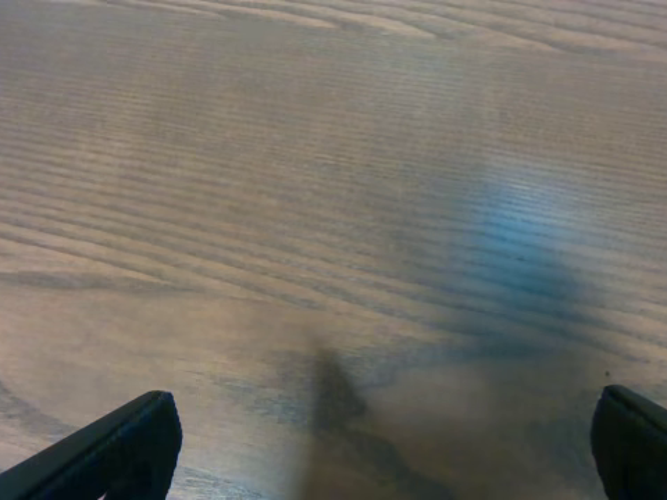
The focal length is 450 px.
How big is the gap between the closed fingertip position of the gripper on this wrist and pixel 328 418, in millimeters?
83

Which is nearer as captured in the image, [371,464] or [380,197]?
[371,464]

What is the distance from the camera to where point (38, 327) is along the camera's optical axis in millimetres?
204

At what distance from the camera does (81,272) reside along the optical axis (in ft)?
0.702

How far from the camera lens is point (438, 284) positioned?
0.628 ft

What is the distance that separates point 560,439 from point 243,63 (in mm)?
251

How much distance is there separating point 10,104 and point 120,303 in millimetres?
154

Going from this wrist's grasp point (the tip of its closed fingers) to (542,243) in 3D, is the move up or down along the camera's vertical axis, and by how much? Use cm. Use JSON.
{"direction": "up", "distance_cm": 3.7}

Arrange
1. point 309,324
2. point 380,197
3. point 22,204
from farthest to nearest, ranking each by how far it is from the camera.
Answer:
1. point 22,204
2. point 380,197
3. point 309,324

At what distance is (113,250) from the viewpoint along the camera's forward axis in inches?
8.58

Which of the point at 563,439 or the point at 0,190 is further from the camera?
the point at 0,190

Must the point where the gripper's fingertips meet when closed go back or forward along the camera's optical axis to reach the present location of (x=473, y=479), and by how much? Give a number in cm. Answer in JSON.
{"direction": "forward", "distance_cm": 6.0}

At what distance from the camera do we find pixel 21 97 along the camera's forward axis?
0.897ft

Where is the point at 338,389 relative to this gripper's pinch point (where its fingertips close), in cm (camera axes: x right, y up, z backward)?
(-0.6, -2.0, -8.1)

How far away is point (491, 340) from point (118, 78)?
0.825 ft

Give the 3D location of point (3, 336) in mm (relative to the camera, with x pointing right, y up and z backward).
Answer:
(-139, -37, -203)

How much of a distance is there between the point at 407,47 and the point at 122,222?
18.3cm

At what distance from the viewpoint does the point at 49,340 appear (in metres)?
0.200

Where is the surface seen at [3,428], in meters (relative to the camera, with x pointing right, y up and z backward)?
(-0.126, -0.069, -0.185)

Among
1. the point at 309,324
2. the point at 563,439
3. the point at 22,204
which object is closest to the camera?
the point at 563,439

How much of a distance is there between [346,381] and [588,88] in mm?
203

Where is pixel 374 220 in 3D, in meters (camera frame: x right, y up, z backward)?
(0.020, 0.014, -0.210)

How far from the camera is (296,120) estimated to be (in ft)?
0.803

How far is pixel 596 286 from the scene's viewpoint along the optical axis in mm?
182

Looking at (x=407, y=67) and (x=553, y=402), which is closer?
(x=553, y=402)

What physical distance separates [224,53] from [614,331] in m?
0.256

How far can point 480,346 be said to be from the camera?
0.177 metres
